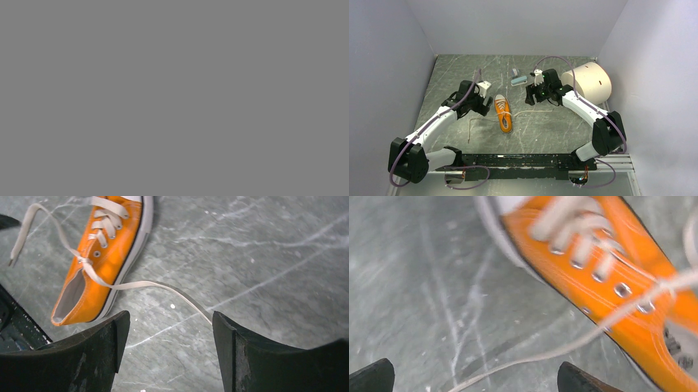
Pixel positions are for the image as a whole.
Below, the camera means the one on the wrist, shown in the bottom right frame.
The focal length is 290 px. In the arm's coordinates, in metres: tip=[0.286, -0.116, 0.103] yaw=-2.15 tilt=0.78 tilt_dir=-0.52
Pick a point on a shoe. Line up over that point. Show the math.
Shoe: at (630, 284)
Going straight down, the gripper lands at: (486, 339)
Error right in the picture ≈ 0.096 m
Error up in the picture ≈ 0.046 m
Picture right, in the arm's axes = (cos(yaw), sin(yaw)) = (cos(-2.15), sin(-2.15)) = (-0.547, -0.837)
Picture up, in the arm's axes = (-sin(yaw), cos(yaw)) = (0.837, -0.547)
Move = error right × picture right + error up × picture up = 0.096 × (-0.547, -0.837) + 0.046 × (0.837, -0.547) = (-0.014, -0.106) m
Target = tip + move = (0.286, -0.116) + (-0.014, -0.106) = (0.272, -0.222) m
Length of the move = √((-0.014)² + (-0.106)²) = 0.107 m
Lined up before moving (within 0.02 m)? 0.107 ≥ 0.02, so no
